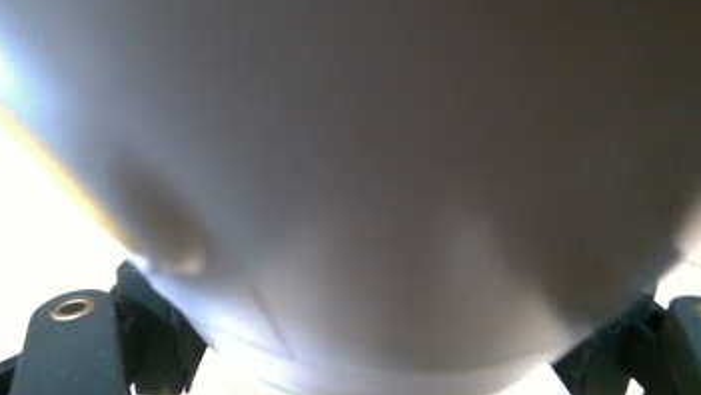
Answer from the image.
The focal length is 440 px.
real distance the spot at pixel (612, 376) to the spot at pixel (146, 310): 8.0 centimeters
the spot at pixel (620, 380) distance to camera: 7.8 centimeters
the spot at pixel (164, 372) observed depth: 7.4 centimeters
